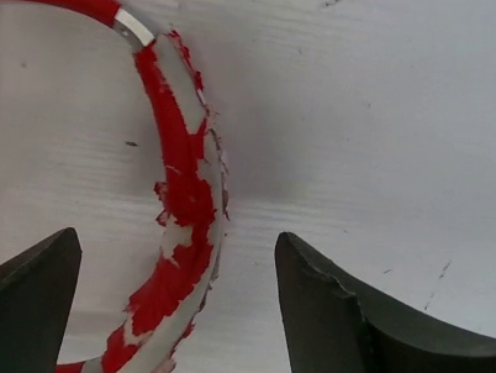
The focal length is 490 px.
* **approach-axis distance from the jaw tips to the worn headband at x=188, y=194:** 2.1 centimeters.
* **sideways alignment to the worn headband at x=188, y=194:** Right: 0.3 centimeters.
